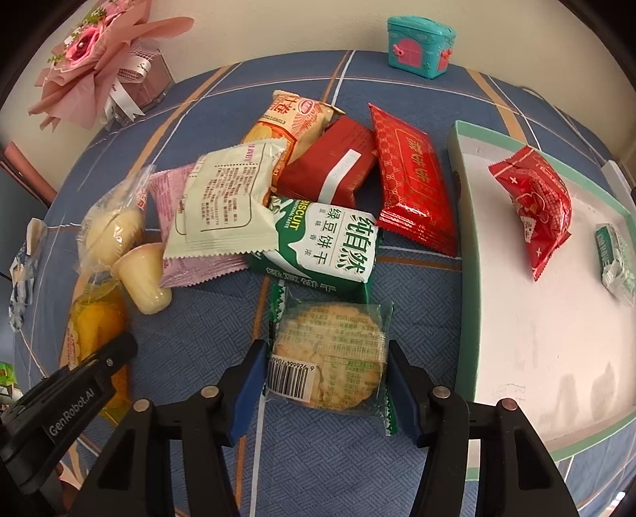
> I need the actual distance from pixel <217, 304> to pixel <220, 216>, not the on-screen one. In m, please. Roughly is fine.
0.06 meters
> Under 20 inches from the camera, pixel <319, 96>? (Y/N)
Y
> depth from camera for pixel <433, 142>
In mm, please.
167 millimeters
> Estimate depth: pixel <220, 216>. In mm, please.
113 millimeters
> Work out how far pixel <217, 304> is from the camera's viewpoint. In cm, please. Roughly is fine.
14 centimeters
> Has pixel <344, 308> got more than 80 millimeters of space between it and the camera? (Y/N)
Y
